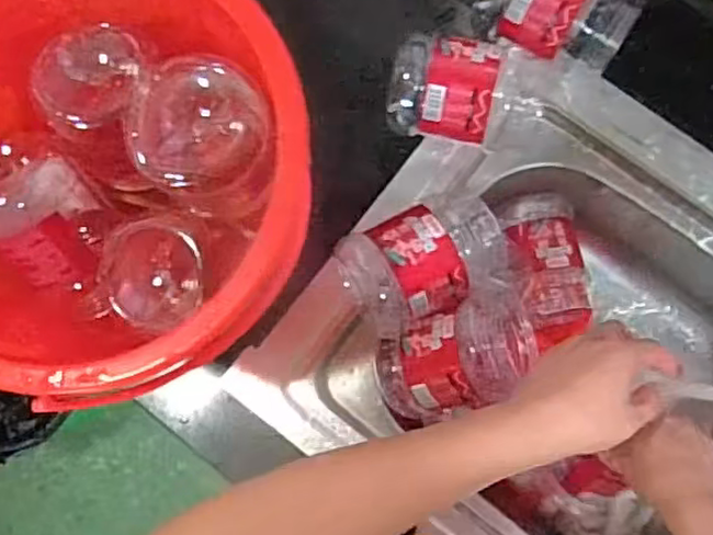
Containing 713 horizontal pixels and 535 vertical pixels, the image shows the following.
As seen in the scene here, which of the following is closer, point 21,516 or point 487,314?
point 487,314

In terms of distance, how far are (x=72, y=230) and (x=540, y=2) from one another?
41.4 centimetres

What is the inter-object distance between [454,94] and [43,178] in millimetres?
322

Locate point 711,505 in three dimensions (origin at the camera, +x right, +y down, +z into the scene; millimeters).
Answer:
(250, 168, 504)

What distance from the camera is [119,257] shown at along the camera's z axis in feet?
1.762

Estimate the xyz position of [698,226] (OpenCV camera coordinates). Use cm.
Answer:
(31.3, -3.8, 65.6)

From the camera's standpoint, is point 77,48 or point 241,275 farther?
point 77,48

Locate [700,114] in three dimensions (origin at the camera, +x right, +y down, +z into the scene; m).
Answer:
(0.332, -0.148, 0.690)

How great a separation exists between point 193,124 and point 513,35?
0.970 feet

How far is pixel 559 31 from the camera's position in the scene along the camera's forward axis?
0.589m

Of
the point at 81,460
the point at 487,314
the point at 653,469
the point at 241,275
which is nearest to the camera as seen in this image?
the point at 241,275

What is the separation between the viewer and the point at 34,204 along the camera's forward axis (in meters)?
0.504

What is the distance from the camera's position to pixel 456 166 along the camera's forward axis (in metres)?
0.668

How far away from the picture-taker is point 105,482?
1407mm

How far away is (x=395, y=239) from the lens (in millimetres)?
583

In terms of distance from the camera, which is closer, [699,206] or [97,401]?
[97,401]

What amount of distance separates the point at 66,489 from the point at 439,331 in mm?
1077

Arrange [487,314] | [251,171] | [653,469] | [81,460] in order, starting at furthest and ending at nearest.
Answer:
[81,460] > [487,314] > [653,469] > [251,171]

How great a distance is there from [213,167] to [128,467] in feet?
3.603

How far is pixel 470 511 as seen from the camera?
655mm

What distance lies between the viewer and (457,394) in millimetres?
613

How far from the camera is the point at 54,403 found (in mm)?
433

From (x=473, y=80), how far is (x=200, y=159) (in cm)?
24.2
